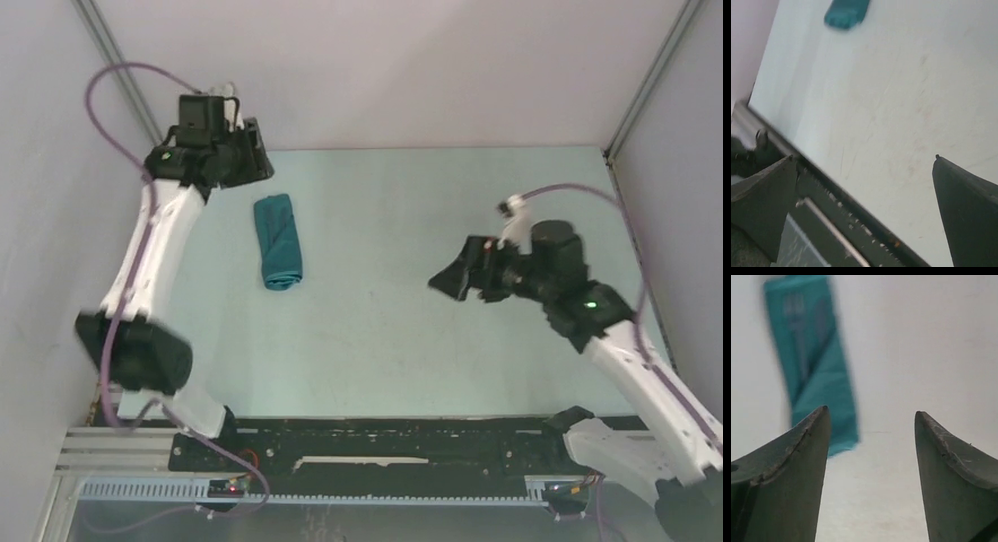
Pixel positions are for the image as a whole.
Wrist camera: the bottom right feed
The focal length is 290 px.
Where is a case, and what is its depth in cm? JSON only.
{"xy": [812, 370], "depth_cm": 39.3}
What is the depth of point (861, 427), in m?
0.42
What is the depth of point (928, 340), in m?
0.45
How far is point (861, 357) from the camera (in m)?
0.42
